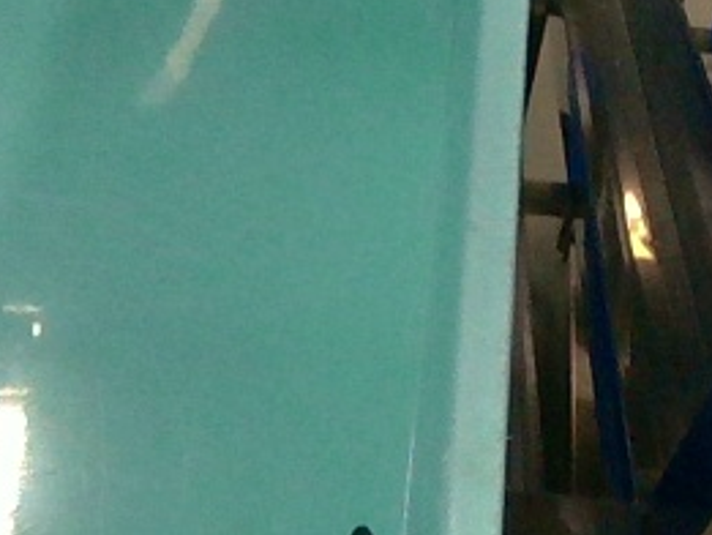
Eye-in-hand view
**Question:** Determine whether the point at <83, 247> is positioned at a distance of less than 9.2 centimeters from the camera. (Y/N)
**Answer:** N.

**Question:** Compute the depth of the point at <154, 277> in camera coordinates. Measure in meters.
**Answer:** 0.181 meters.

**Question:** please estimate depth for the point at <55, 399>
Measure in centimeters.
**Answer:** 17.3 centimeters.

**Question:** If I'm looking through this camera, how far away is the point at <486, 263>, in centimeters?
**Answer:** 7.8 centimeters.

